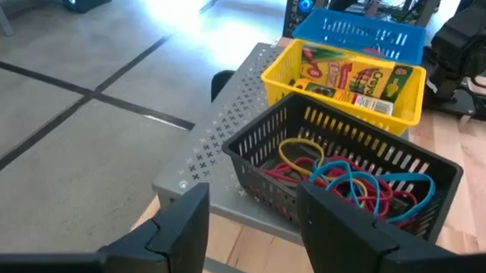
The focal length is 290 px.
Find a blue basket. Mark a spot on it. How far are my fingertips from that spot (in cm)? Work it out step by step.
Where the fingertips would meet: at (256, 194), depth ≈ 11.0 cm
Blue basket: at (382, 38), depth ≈ 42.0 cm
Ahead = object depth - fingertip depth = 42.0 - 11.0 = 31.0 cm
Right of the fingertips ≈ 21.3 cm
Down from the fingertips ≈ -17.3 cm
Total distance = √(ahead² + right² + down²) = √(31.0² + 21.3² + (-17.3)²) = 41.4 cm
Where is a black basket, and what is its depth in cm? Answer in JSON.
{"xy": [301, 118], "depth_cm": 30.5}
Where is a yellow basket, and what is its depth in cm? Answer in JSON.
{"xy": [283, 72], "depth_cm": 34.2}
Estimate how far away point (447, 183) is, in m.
0.223
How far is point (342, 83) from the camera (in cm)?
33.9
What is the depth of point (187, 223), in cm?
7.1
